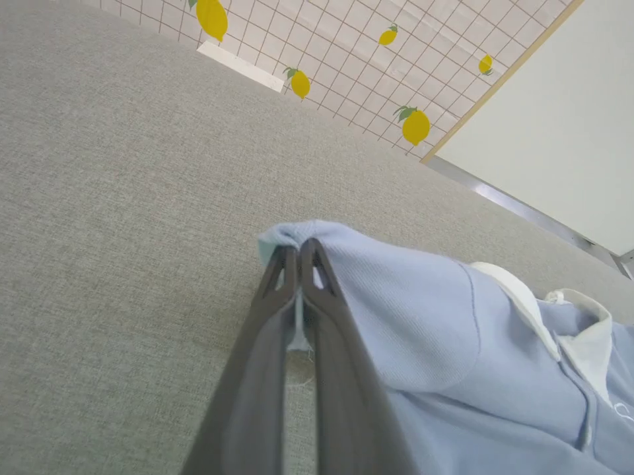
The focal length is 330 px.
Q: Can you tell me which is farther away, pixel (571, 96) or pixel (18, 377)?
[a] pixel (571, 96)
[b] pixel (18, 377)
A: [a]
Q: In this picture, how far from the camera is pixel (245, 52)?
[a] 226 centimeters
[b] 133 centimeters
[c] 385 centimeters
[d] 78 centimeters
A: [d]
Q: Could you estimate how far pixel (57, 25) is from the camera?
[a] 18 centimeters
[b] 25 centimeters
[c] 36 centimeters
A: [b]
